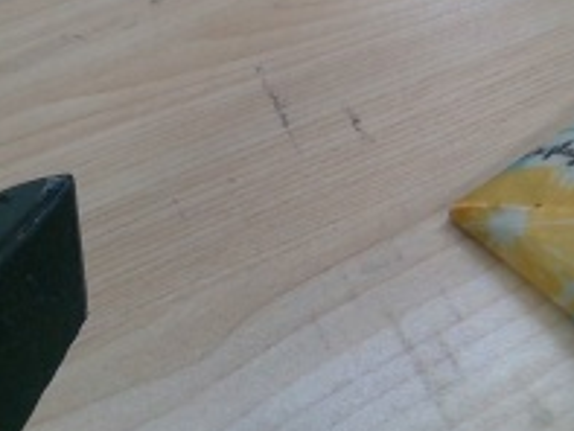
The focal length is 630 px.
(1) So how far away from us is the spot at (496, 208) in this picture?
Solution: 17.3 cm
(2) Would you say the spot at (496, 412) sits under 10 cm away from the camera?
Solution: no
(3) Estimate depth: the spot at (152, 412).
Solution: 17.4 cm
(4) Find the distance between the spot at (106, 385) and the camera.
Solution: 17.9 cm
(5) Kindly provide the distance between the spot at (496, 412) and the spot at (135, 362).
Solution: 9.7 cm
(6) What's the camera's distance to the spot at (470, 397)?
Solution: 16.4 cm
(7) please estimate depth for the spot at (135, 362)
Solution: 18.1 cm
